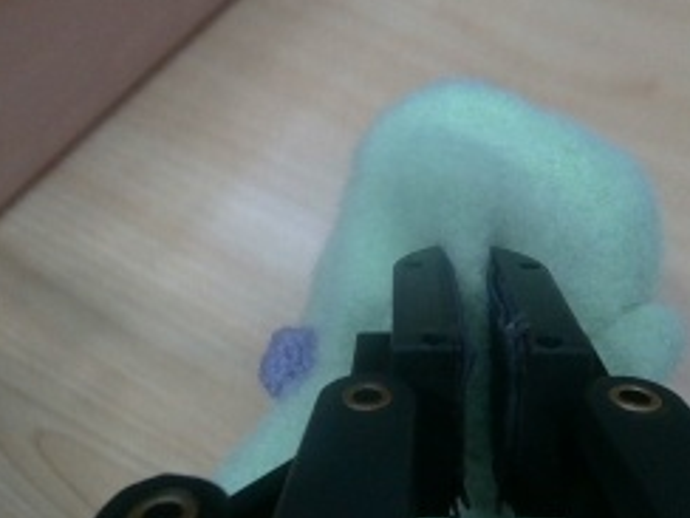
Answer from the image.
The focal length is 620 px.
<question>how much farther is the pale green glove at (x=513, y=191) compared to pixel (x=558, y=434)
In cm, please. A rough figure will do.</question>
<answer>Roughly 2cm farther from the camera.</answer>
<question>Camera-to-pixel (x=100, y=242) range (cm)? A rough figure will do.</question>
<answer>23cm or so.</answer>
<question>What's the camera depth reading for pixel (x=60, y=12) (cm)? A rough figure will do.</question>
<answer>I'd say 22cm.</answer>
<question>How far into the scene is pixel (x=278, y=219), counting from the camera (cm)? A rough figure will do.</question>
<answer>Close to 22cm.</answer>
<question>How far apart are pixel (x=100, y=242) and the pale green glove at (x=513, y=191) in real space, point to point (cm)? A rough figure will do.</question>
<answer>About 18cm, straight-line.</answer>
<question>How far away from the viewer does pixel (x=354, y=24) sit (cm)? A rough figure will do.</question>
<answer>Estimated at 27cm.</answer>
